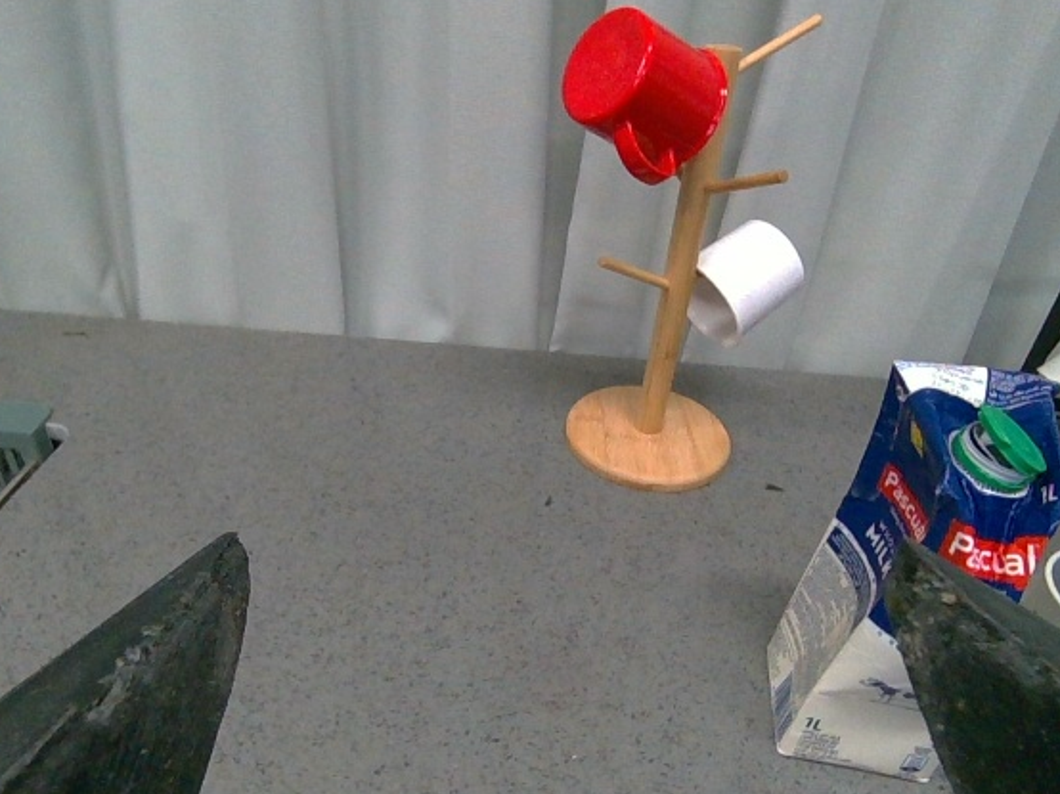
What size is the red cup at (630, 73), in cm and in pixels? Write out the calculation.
Physical size ≈ 9.3 cm
Edges: (585, 31), (706, 144)
Size in pixels = √((706 − 585)² + (144 − 31)²) = 166 px
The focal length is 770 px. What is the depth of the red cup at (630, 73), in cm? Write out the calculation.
Distance = focal length × physical size / size in pixels = 770 × 9.3 / 166 = 43.1 cm
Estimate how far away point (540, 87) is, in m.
0.599
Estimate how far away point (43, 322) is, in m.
0.729
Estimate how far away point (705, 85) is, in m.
0.425
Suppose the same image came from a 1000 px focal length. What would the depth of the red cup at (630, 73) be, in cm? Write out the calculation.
Distance = focal length × physical size / size in pixels = 1000 × 9.3 / 166 = 56.0 cm
